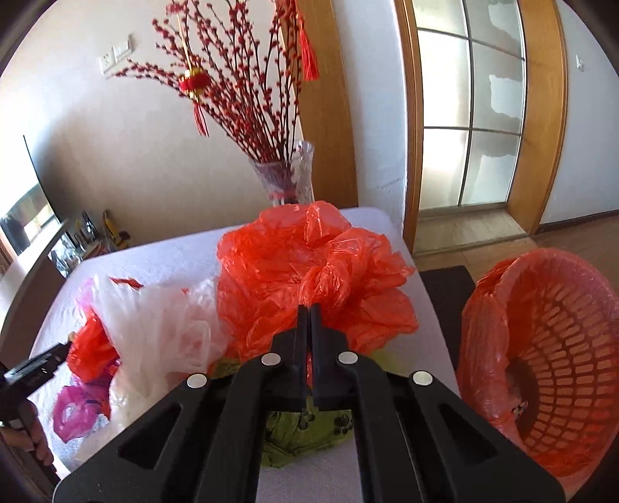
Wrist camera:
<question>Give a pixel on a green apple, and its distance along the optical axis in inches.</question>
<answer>can't see any green apple</answer>
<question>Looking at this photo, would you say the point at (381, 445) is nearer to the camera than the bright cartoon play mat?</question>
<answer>not in the image</answer>
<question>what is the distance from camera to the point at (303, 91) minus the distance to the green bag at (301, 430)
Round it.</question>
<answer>19 inches</answer>
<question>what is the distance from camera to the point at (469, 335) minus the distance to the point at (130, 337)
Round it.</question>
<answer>2 inches</answer>
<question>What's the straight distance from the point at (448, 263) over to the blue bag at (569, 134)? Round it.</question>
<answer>not in frame</answer>
